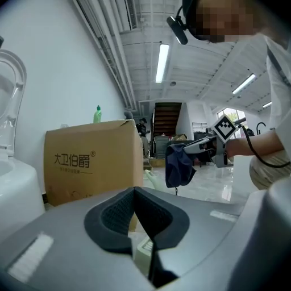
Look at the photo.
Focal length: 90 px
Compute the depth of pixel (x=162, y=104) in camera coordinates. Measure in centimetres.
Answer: approximately 382.3 cm
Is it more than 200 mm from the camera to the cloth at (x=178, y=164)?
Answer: yes
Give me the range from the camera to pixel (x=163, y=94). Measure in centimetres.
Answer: approximately 314.1 cm
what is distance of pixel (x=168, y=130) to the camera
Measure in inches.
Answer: approximately 197.0 in
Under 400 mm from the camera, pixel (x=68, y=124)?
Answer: no
